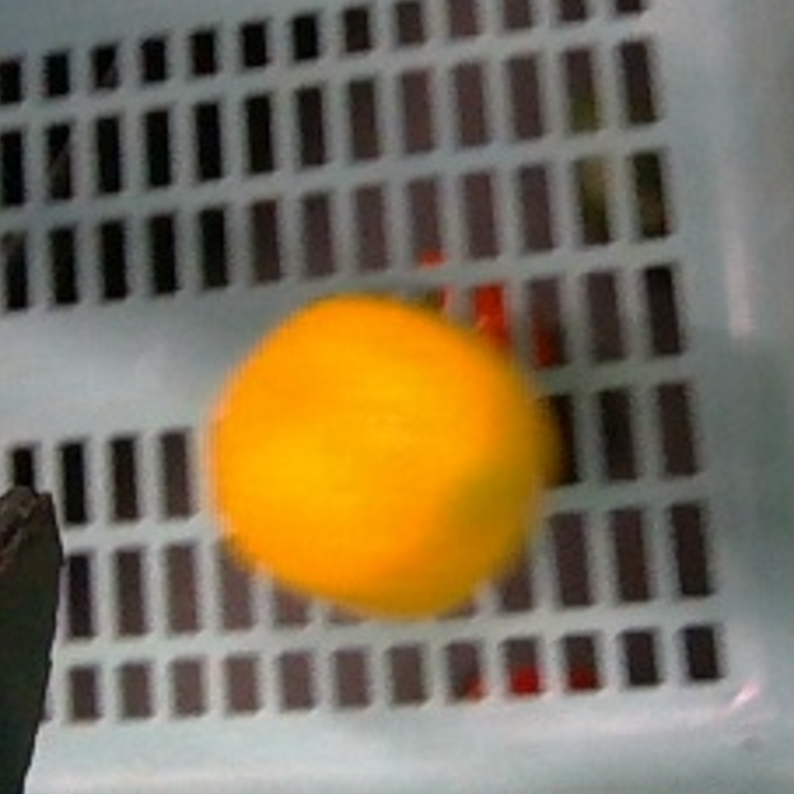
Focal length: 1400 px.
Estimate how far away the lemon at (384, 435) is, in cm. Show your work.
Real size ≈ 6.8 cm
Endpoints: (378, 297), (393, 618)
Size in the image = √((393 − 378)² + (618 − 297)²) = 321 px
Depth = focal length × real size / size in the image = 1400 × 6.8 / 321 = 29.7 cm
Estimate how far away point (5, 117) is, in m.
0.372
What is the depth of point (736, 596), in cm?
32.4
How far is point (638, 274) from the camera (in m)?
0.343
